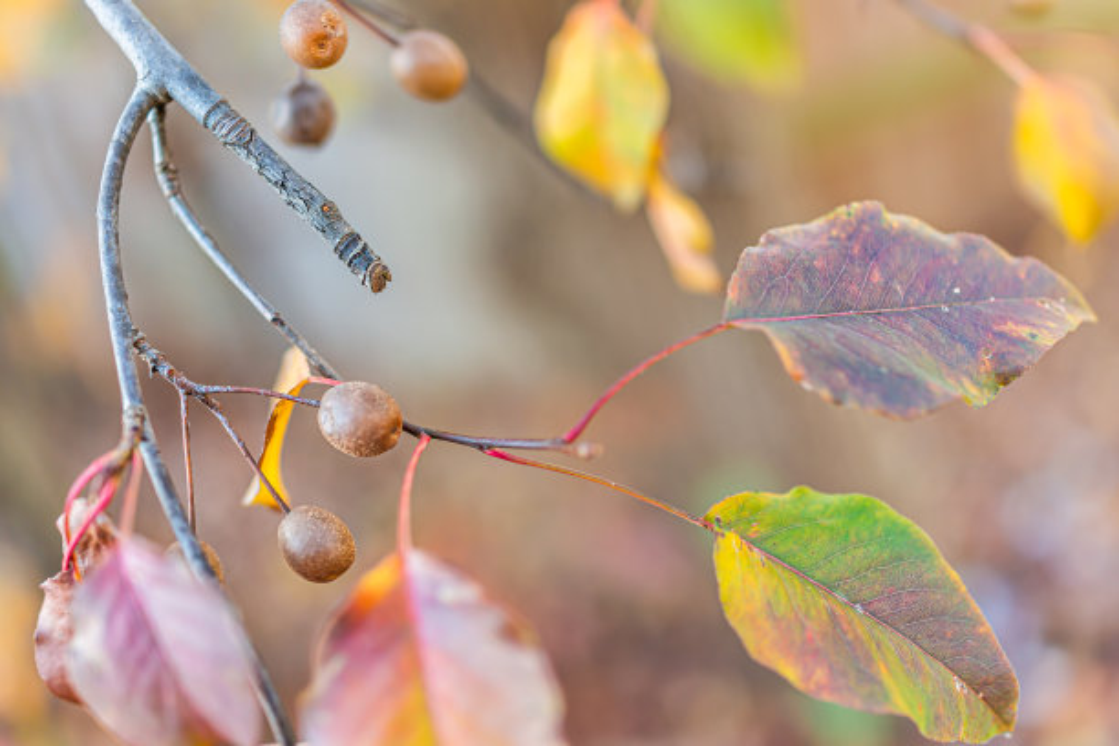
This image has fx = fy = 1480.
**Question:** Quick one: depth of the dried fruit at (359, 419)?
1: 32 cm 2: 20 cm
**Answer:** 2

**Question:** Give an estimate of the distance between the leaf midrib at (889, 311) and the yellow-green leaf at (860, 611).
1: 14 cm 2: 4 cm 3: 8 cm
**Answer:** 2

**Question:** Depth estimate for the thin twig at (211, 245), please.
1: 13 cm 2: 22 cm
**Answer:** 2

